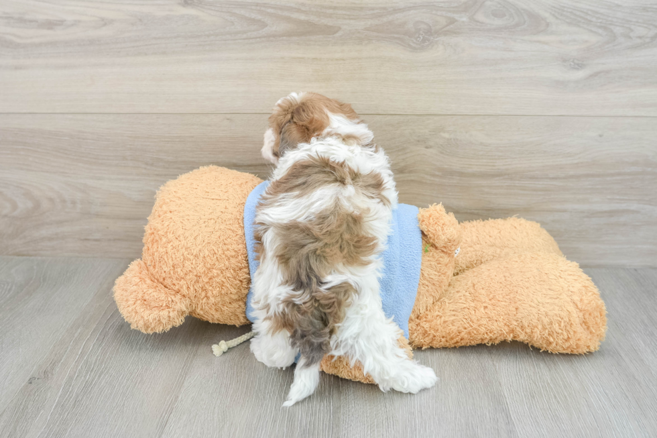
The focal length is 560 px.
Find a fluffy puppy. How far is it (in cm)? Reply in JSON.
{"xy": [326, 248], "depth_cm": 56.0}
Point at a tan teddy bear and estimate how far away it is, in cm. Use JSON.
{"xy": [446, 297], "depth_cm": 68.5}
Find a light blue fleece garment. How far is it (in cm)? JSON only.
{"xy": [391, 256], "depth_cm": 62.2}
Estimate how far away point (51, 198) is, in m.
0.834
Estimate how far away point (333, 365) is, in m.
0.628
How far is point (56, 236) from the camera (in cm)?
86.5
